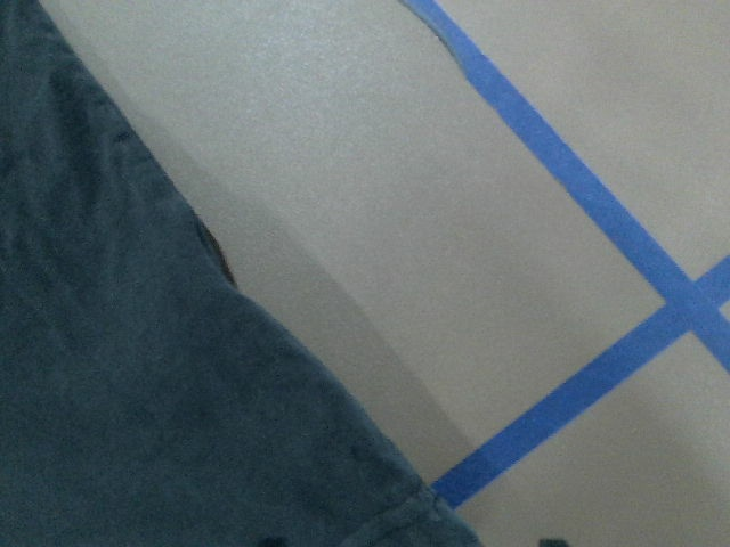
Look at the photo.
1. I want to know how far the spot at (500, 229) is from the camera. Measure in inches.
about 6.7 inches
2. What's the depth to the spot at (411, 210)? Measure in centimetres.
about 17.6 centimetres
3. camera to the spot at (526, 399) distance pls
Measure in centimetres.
about 16.2 centimetres
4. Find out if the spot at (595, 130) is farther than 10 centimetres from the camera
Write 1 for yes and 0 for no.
1
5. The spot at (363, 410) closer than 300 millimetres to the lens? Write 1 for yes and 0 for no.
1
